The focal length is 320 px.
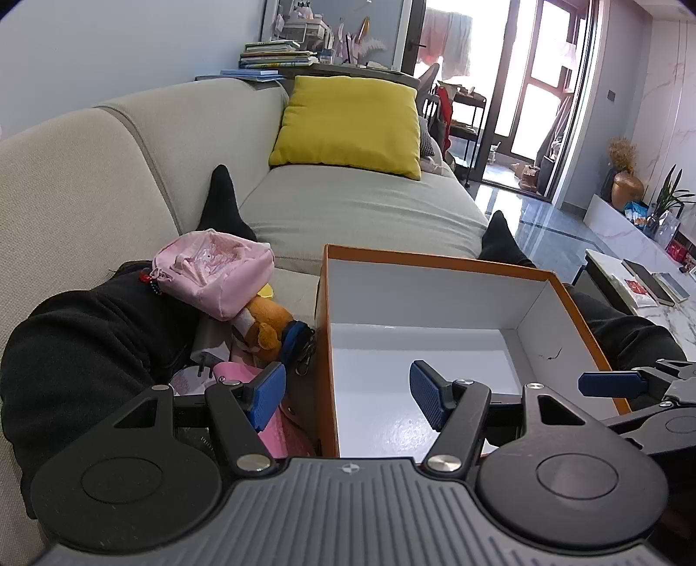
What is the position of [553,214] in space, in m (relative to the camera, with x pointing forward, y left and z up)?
(2.061, -1.529, 0.565)

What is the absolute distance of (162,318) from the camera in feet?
0.849

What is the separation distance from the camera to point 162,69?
0.566m

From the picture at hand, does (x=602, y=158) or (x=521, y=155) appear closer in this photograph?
(x=602, y=158)

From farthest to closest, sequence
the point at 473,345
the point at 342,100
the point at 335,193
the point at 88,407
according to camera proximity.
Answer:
1. the point at 342,100
2. the point at 335,193
3. the point at 473,345
4. the point at 88,407

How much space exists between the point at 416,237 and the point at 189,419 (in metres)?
0.564

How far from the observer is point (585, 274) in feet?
2.482

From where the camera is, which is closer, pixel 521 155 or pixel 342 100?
pixel 342 100

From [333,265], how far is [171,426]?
26.0cm

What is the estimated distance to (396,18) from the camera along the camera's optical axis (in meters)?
1.499

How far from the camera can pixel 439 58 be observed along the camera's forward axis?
1927mm

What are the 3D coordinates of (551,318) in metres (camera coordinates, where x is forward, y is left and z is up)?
(0.346, -0.248, -0.037)

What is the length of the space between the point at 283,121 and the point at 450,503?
101.3cm

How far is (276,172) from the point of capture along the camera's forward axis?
785 millimetres

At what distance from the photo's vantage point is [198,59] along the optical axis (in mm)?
693

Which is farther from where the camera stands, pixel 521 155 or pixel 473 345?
pixel 521 155

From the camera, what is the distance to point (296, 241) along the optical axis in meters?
0.535

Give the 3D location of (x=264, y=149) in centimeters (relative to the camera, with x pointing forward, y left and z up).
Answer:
(77.7, 23.2, 37.0)

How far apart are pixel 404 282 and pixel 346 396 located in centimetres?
13.5

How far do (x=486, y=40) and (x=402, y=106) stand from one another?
6.243ft

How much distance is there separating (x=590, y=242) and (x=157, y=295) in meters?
2.443

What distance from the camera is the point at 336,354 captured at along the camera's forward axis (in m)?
0.359

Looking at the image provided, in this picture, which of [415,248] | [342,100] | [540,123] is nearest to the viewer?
[415,248]
